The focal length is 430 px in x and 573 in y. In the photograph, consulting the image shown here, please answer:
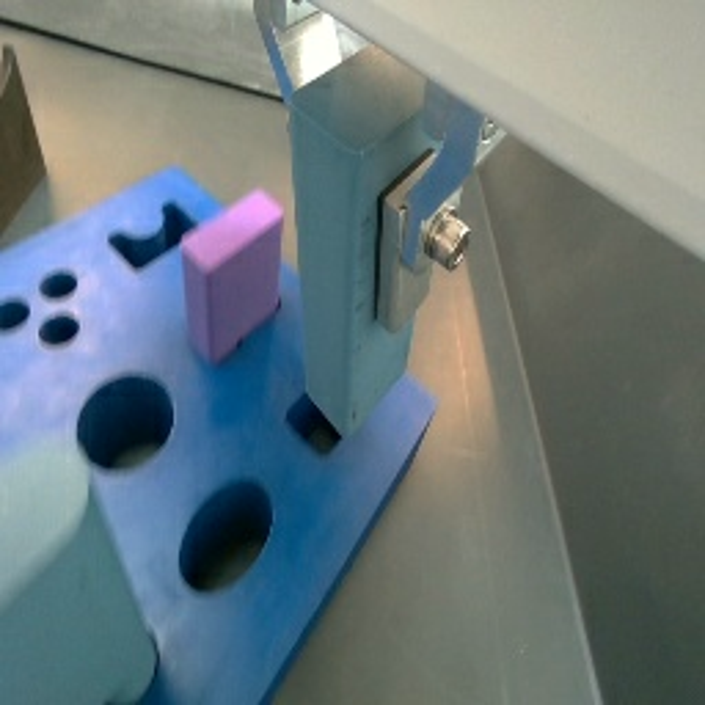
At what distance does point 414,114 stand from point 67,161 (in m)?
0.368

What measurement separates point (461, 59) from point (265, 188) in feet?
1.177

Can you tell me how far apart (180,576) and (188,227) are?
183 mm

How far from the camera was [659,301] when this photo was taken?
10.15 inches

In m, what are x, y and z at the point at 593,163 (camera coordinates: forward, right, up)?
(0.062, 0.036, 0.021)

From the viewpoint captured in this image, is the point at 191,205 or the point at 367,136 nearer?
the point at 367,136

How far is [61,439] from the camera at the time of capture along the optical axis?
19.5 cm

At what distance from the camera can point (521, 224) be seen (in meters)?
0.402

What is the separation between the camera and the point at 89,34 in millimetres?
474

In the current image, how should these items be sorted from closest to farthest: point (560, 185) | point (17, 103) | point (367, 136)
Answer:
point (367, 136), point (17, 103), point (560, 185)

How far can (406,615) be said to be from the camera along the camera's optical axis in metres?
0.234

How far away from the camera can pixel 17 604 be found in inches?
3.06

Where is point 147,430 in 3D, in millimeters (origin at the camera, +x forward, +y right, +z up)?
(246, -113, -34)

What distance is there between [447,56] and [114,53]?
0.534 meters

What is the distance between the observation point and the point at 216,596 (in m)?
0.174

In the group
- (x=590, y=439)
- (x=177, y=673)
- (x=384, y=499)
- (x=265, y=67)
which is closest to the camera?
(x=177, y=673)

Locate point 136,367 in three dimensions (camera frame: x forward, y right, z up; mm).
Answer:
(222, -108, -6)

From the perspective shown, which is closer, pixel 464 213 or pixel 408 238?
pixel 408 238

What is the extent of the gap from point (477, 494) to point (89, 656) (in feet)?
0.758

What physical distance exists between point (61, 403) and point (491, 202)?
412 mm

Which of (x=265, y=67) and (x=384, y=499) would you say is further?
(x=265, y=67)

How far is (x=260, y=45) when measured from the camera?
487mm

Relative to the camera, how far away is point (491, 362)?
0.345 meters
